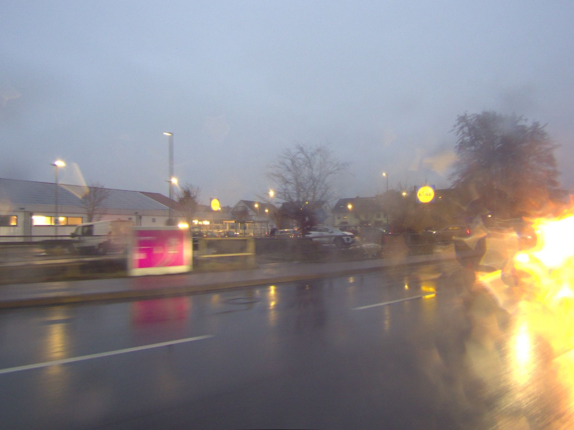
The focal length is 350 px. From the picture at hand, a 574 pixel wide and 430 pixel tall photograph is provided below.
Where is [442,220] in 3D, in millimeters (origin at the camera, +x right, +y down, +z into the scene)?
(21381, 709, 49181)

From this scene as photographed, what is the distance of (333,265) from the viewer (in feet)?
40.8

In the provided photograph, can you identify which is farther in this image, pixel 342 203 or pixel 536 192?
pixel 536 192

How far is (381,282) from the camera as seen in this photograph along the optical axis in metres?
17.8

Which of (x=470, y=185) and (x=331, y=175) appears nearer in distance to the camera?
(x=331, y=175)

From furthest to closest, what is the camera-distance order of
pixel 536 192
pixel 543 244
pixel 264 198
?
pixel 536 192 → pixel 264 198 → pixel 543 244

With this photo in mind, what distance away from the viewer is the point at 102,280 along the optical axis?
29.2 ft

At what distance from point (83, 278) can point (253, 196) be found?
552 inches

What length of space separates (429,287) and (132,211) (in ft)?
137

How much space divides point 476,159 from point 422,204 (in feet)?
44.4

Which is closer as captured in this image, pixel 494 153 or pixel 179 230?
pixel 179 230

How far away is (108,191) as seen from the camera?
88.8 ft

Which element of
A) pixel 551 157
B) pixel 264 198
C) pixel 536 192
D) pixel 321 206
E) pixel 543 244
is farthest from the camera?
pixel 551 157

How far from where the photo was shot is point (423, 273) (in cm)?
2074

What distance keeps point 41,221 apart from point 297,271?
113ft

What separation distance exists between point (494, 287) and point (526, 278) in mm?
1017

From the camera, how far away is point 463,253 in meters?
19.0

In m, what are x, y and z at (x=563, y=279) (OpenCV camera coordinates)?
(6.40, 1.43, 8.29)

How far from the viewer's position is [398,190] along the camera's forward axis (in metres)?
36.1

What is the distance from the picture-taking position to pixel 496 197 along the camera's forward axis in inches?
1290

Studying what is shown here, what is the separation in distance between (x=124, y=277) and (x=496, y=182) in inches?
2186

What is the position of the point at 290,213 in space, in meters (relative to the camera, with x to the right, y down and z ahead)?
(0.21, -0.13, 23.76)

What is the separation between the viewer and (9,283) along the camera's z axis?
8.38m
